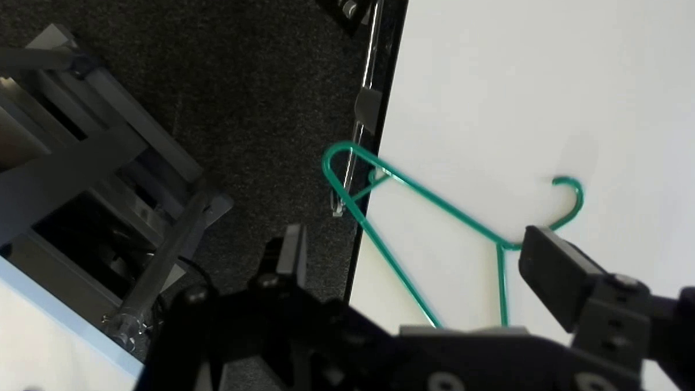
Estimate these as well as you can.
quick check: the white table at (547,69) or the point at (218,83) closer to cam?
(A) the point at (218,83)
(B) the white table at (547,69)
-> (B)
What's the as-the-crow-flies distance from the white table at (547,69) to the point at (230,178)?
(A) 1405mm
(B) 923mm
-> (B)
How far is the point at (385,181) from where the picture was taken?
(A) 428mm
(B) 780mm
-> (A)
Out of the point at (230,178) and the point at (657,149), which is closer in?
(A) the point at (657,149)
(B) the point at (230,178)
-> (A)
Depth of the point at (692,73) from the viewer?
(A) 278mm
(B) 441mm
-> (B)
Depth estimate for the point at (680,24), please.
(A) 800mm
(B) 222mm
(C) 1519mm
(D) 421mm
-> (D)
